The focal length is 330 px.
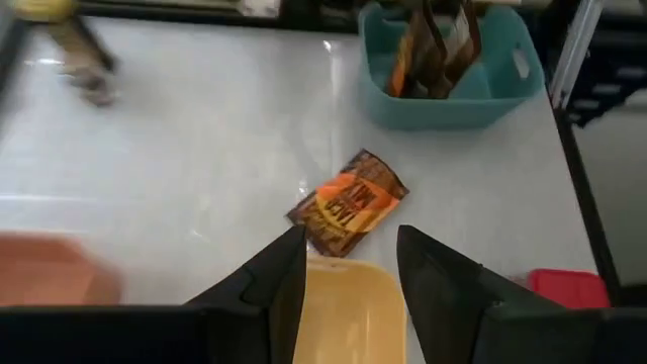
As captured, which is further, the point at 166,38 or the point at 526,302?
the point at 166,38

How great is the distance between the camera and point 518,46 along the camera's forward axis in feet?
1.352

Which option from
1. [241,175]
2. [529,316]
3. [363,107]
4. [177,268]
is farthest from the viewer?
[363,107]

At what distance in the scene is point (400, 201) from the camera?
15.34 inches

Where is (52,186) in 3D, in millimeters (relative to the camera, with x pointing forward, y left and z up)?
(364, 308, -2)

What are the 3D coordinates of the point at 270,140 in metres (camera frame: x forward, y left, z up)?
(0.408, 0.069, 0.056)

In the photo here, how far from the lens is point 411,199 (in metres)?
0.393

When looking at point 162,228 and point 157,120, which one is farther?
point 157,120

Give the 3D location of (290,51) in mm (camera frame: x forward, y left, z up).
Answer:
(463, 50, 190)

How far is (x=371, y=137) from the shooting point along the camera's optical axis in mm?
420

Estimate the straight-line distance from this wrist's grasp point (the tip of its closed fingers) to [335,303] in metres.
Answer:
0.250

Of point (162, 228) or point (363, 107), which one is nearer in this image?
point (162, 228)

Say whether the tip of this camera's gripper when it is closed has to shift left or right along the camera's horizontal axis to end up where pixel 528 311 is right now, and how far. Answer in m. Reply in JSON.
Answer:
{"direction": "right", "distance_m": 0.025}

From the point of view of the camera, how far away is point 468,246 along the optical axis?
377 millimetres

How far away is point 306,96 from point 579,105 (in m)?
0.542

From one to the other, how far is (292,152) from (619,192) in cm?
163.6

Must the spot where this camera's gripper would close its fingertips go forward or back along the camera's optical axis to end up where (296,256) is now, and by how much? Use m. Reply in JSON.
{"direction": "back", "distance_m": 0.028}

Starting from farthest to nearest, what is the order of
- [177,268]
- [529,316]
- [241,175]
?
[241,175] → [177,268] → [529,316]

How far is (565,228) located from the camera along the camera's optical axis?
0.396m

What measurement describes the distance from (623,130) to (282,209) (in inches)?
73.45

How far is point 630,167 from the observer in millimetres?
1445

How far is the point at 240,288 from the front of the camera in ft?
0.208

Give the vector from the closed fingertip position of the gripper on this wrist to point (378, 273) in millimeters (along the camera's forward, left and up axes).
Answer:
(168, -35, -56)

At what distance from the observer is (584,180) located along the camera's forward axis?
423mm

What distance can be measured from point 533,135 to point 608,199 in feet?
4.312

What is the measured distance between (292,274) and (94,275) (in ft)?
0.879

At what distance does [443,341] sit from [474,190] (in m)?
0.367
